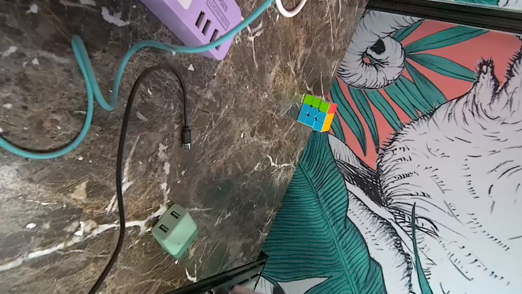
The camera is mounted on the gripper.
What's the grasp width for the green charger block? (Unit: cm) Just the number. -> 4.7
